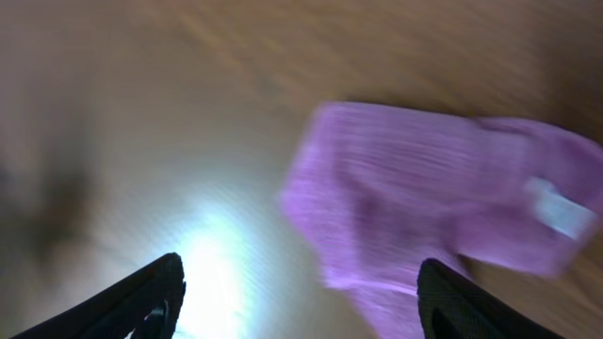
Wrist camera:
Distance from the jaw tips to the cloth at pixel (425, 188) along the approach axis? Roughly is fine.
Answer:
12 cm.
Along the approach vector, what's the offset from the TCP to the small white tag? Roughly is fine.
Answer:
10 cm.
How far does the small white tag sit to either side of the jaws? Roughly is fine.
Answer:
Right: 17 cm.
need to line the fingers up with the cloth, which way, left or right?
Answer:
Right.
